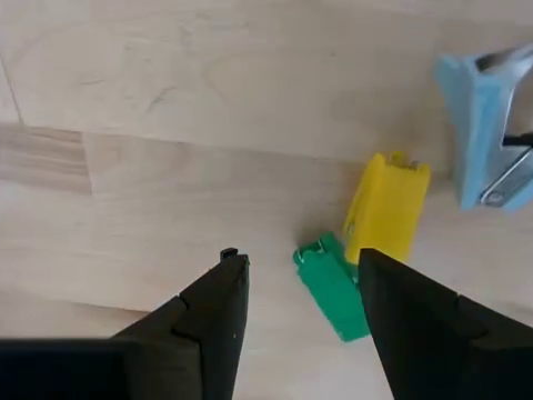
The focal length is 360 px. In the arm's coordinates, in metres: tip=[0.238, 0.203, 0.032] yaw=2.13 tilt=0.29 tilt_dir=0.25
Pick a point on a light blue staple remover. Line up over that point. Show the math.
Light blue staple remover: pixel (489, 122)
Going straight down, the gripper lands at: (304, 200)
Error right in the image ≈ 0.046 m
Error up in the image ≈ 0.041 m
Image right, in the arm's axes = (cos(yaw), sin(yaw)) = (cos(2.13), sin(2.13)) = (-0.531, 0.848)
Image up, in the arm's axes = (-sin(yaw), cos(yaw)) = (-0.848, -0.531)
Move = error right × image right + error up × image up = 0.046 × (-0.531, 0.848) + 0.041 × (-0.848, -0.531) = (-0.059, 0.017) m
Target = tip + move = (0.238, 0.203) + (-0.059, 0.017) = (0.179, 0.220) m
Distance to move = √((-0.059)² + 0.017²) = 0.061 m
Lined up to begin with (within 0.02 m)? 0.061 ≥ 0.02, so no
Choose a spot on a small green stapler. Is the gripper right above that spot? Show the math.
Small green stapler: pixel (333, 282)
Going straight down, the gripper lands at: (304, 200)
Error right in the image ≈ 0.012 m
Error up in the image ≈ -0.022 m
Image right, in the arm's axes = (cos(yaw), sin(yaw)) = (cos(2.13), sin(2.13)) = (-0.531, 0.848)
Image up, in the arm's axes = (-sin(yaw), cos(yaw)) = (-0.848, -0.531)
Move = error right × image right + error up × image up = 0.012 × (-0.531, 0.848) + (-0.022) × (-0.848, -0.531) = (0.012, 0.022) m
Target = tip + move = (0.238, 0.203) + (0.012, 0.022) = (0.250, 0.225) m
Distance to move = √(0.012² + 0.022²) = 0.025 m
Lined up (within 0.02 m)? 0.025 ≥ 0.02, so no
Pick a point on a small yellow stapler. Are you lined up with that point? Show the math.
Small yellow stapler: pixel (386, 209)
Going straight down, the gripper lands at: (304, 200)
Error right in the image ≈ 0.025 m
Error up in the image ≈ 0.010 m (measured in the arm's xy plane; from this camera angle, the point appears below the landing spot)
Image right, in the arm's axes = (cos(yaw), sin(yaw)) = (cos(2.13), sin(2.13)) = (-0.531, 0.848)
Image up, in the arm's axes = (-sin(yaw), cos(yaw)) = (-0.848, -0.531)
Move = error right × image right + error up × image up = 0.025 × (-0.531, 0.848) + 0.010 × (-0.848, -0.531) = (-0.022, 0.016) m
Target = tip + move = (0.238, 0.203) + (-0.022, 0.016) = (0.216, 0.219) m
Distance to move = √((-0.022)² + 0.016²) = 0.027 m
Lined up (within 0.02 m)? 0.027 ≥ 0.02, so no
